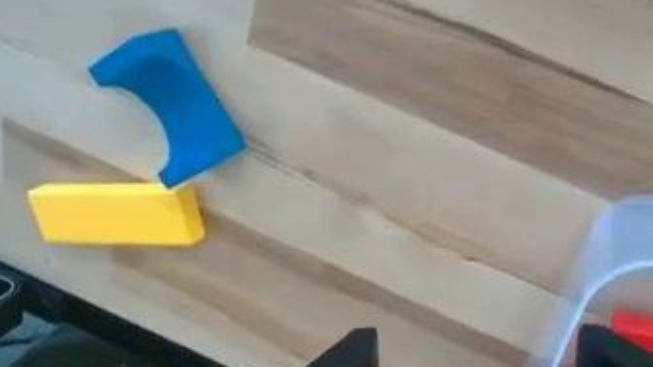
Ranking the objects by how close they appear to the image's bottom edge, closest first, does the blue arch block @ <150, 66> rank above the yellow bar?
=> no
Which border of the image, left or right, is farther from the yellow bar?
=> right
